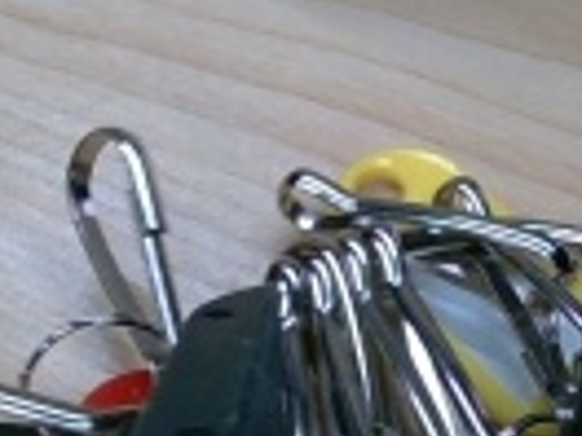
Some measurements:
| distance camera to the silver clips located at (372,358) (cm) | 10 |
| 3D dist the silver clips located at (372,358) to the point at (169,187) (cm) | 5 |
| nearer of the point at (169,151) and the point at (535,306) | point at (535,306) |
